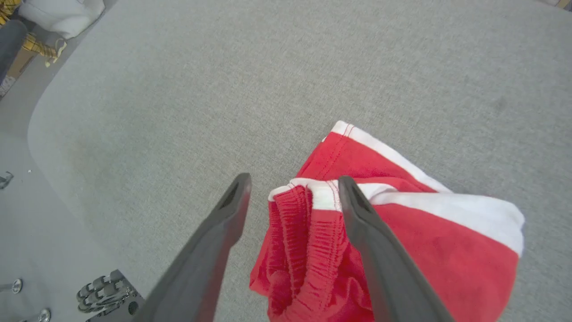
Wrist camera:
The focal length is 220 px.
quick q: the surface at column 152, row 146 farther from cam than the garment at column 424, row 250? yes
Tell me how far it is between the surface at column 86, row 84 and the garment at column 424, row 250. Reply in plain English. Taking depth into account, the surface at column 86, row 84 and the garment at column 424, row 250 are 17.8 inches apart.
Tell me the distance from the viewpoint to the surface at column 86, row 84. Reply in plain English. The range from the camera to the surface at column 86, row 84 is 12.4 inches.
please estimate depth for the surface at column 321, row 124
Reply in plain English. The surface at column 321, row 124 sits 8.0 inches from the camera.
